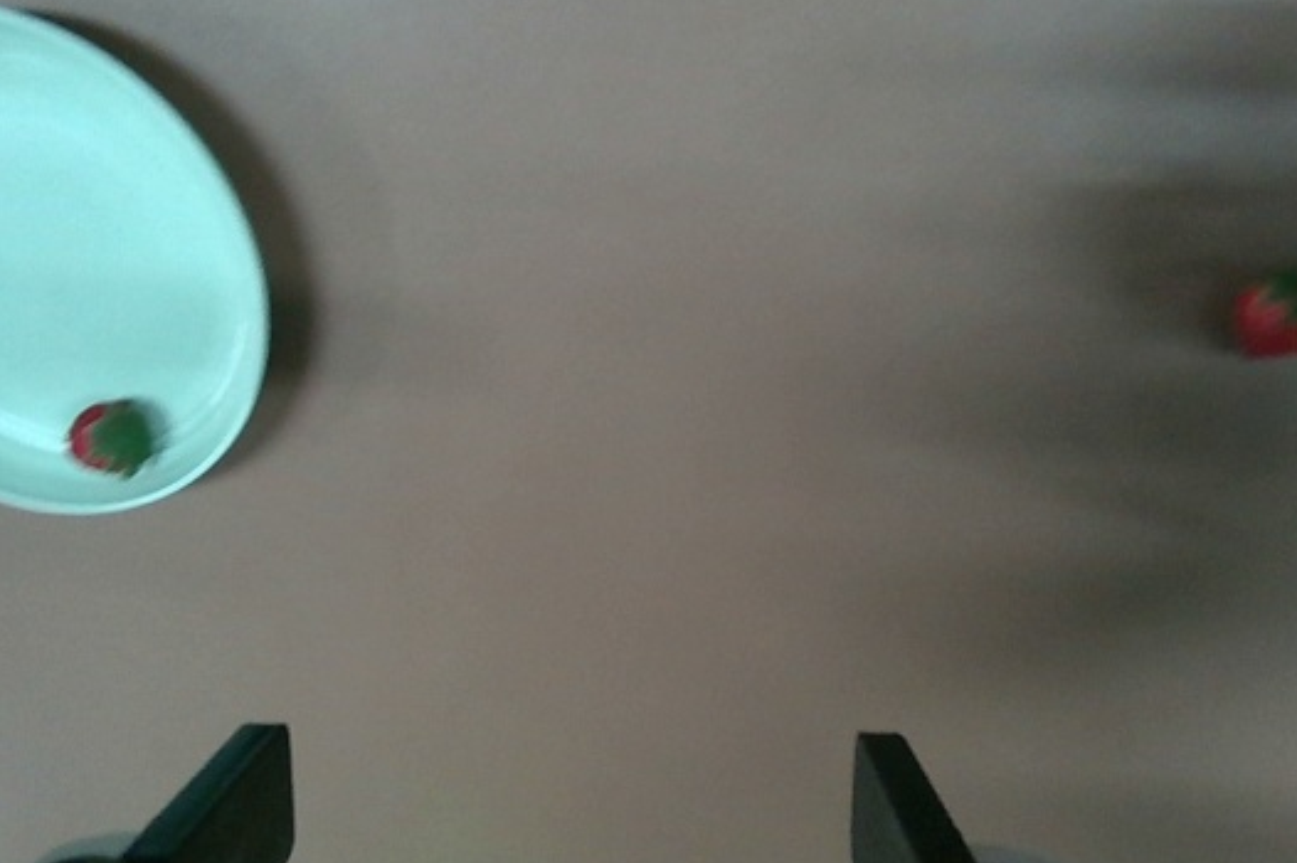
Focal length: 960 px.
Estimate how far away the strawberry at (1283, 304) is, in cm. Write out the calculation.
Real size ~ 3.4 cm
Endpoints: (1280, 268), (1289, 357)
Size in pixels = sqrt((1289 - 1280)**2 + (357 - 268)**2) = 89 px
Depth = focal length * real size / size in pixels = 960 * 3.4 / 89 = 36.7 cm
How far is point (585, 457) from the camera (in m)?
0.403
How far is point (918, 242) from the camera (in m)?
0.357
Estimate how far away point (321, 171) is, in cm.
36.1
